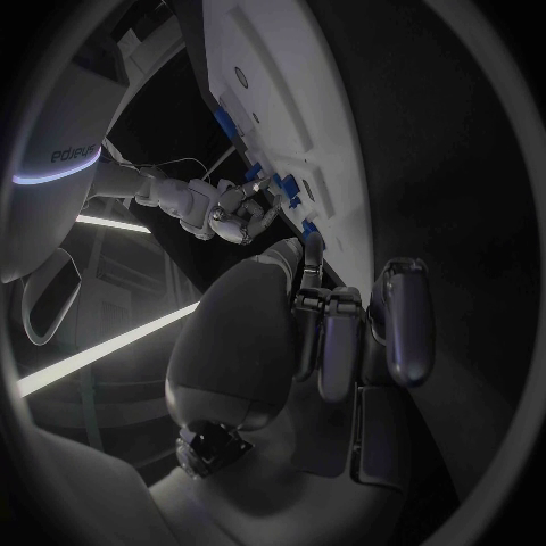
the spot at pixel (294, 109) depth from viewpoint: 0.09 m
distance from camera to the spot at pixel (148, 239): 2.59 m
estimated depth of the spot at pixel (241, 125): 0.20 m
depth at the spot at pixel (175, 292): 2.62 m
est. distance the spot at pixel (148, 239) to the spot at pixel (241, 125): 3.57 m
